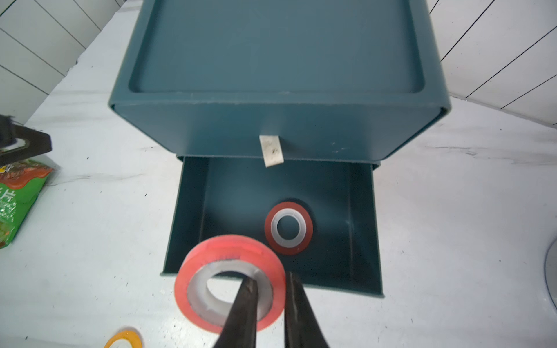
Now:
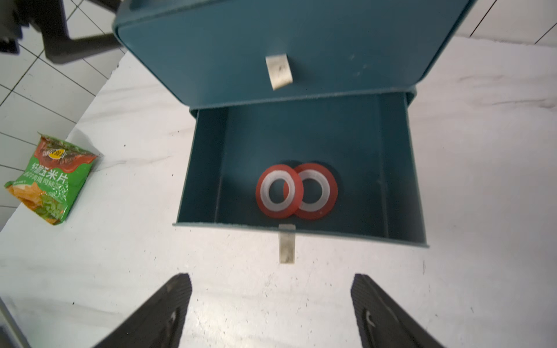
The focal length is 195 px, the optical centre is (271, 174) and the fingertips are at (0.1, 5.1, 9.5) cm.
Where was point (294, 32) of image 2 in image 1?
[287, 124]
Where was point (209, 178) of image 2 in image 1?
[194, 216]
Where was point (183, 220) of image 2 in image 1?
[170, 269]
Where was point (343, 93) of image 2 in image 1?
[323, 160]
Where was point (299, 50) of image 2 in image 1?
[290, 134]
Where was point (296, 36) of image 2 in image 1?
[289, 125]
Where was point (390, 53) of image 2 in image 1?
[363, 142]
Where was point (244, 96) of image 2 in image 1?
[233, 153]
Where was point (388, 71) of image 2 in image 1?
[361, 150]
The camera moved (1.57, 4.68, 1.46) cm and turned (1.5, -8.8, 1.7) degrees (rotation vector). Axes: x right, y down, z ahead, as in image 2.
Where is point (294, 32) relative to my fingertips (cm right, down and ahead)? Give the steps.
In image 1: (287, 124)
Lens distortion: small
Without the rotation = (287, 124) rotated by (-1.5, 8.8, -1.7) degrees = (316, 127)
Disparity in y = 127 - 32 = 95 px
Pixels from centre = 127 - 174 = -47 px
Depth = (focal length × move down - pixels from centre × move ahead) / disparity = (195 × 4.68 - (-47) × 1.46) / 95 = (912.6 - (-68.62)) / 95 = 981.22 / 95 = 10.3 cm
Right of the camera ≈ 1.2 cm
Down from the camera ≈ -7.0 cm
From the fingertips = (right, down, depth) - fingertips = (1.2, -7.0, 10.3) - (0.1, 5.1, 9.5) = (1.1, -12.1, 0.8) cm
Between the fingers? no
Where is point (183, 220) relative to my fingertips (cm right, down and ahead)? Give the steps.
In image 1: (170, 269)
Lens distortion: small, but non-square pixels can throw off triangulation
Depth by eye ≈ 17.6 cm
Right of the camera ≈ -8.0 cm
Down from the camera ≈ 3.9 cm
From the fingertips = (right, down, depth) - fingertips = (-8.0, 3.9, 17.6) - (0.1, 5.1, 9.5) = (-8.1, -1.2, 8.1) cm
Between the fingers? no
